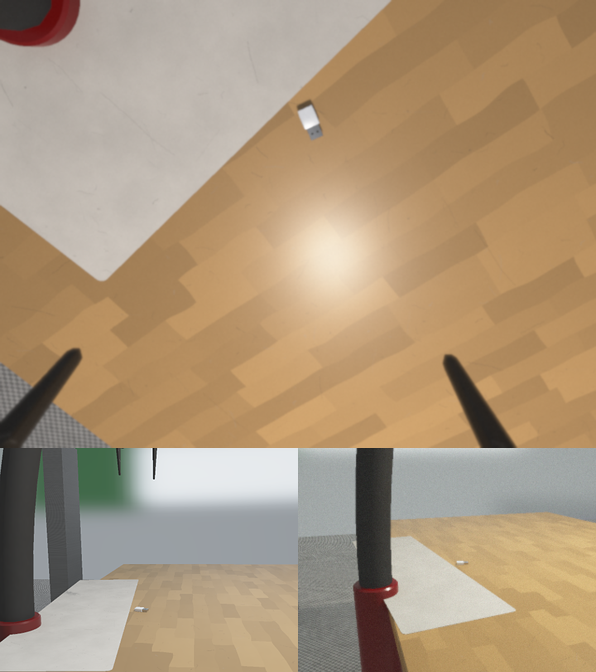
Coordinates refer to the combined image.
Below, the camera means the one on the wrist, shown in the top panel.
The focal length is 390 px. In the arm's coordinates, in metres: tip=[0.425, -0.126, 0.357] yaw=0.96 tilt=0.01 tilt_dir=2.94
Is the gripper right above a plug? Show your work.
Plug: at (310, 122)
Spot straight below the gripper: (289, 140)
Offset right in the picture ≈ 0.019 m
Offset up in the picture ≈ 0.018 m
Picture right, in the arm's axes = (cos(yaw), sin(yaw)) = (cos(0.96), sin(0.96)) = (0.574, 0.819)
Picture up, in the arm's axes = (-sin(yaw), cos(yaw)) = (-0.819, 0.574)
Move = offset right × picture right + offset up × picture up = 0.019 × (0.574, 0.819) + 0.018 × (-0.819, 0.574) = (-0.004, 0.026) m
Goal = tip + move = (0.425, -0.126) + (-0.004, 0.026) = (0.421, -0.100) m
Distance to move = √((-0.004)² + 0.026²) = 0.026 m
Lined up (within 0.02 m)? 0.026 ≥ 0.02, so no
